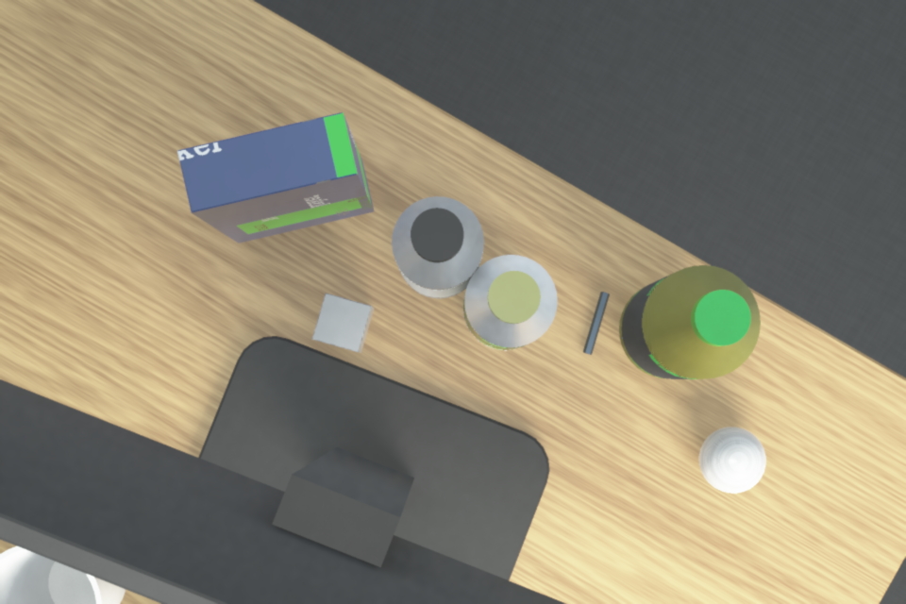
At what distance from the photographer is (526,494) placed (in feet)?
3.100

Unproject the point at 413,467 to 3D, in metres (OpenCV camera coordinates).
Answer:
(-0.026, 0.109, 0.946)

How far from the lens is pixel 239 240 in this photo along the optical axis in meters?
0.947

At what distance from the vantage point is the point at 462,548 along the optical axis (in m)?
0.943

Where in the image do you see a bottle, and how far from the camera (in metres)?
(510,302), 0.820 metres

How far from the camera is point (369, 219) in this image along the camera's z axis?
96.4 cm

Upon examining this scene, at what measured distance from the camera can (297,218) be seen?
0.909 metres

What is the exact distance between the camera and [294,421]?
947 mm

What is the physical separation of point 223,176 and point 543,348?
0.273m

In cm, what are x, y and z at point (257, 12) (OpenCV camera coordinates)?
(-13.2, -19.5, 97.2)

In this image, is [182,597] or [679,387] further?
[679,387]

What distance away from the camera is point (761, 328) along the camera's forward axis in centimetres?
96.1

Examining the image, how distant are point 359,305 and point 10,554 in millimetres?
261

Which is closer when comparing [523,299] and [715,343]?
[715,343]

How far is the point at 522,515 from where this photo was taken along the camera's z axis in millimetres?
944

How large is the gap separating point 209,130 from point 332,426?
215mm

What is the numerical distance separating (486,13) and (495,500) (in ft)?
2.619

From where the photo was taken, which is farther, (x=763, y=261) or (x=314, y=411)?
(x=763, y=261)
